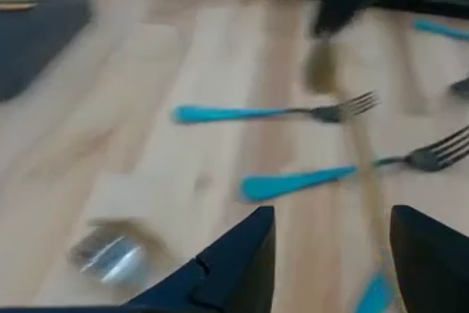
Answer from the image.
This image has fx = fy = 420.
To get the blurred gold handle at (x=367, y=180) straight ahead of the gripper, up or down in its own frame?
Shift down.

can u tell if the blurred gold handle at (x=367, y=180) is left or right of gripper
Easy: right.

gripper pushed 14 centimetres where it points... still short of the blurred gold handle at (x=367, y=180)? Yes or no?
yes

